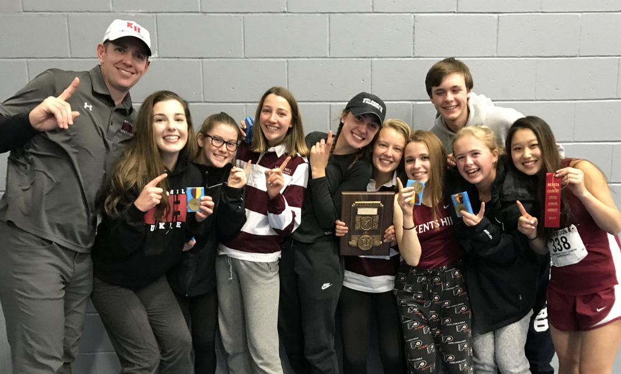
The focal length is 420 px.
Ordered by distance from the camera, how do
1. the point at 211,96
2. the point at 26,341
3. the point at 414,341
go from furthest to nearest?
the point at 211,96 → the point at 414,341 → the point at 26,341

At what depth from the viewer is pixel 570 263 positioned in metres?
2.16

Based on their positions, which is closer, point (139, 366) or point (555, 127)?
point (139, 366)

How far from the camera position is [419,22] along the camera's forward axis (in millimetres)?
2734

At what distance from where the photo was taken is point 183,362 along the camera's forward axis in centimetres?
232

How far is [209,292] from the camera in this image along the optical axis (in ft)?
8.07

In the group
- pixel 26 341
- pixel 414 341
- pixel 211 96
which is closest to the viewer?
pixel 26 341

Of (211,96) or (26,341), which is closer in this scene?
(26,341)

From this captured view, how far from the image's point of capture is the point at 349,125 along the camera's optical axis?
2.44 m

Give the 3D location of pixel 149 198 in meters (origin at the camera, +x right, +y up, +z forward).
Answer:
(-0.78, -0.06, 2.02)

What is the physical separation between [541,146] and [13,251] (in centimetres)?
265

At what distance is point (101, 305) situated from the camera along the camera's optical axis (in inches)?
86.0

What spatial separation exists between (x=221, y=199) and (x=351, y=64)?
1.25 meters

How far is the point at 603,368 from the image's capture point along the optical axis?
2.11 meters

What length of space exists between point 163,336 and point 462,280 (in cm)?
169

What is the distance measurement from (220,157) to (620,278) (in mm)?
2184

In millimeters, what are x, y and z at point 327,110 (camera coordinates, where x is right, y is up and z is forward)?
(116, 513, 2793)

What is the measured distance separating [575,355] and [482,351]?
1.56 ft

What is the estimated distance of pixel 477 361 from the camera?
93.5 inches

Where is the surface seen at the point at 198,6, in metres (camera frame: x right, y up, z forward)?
(-0.72, 1.15, 2.67)

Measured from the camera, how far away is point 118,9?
2.66 m

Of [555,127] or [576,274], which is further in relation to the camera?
[555,127]

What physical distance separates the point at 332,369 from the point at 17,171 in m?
1.95
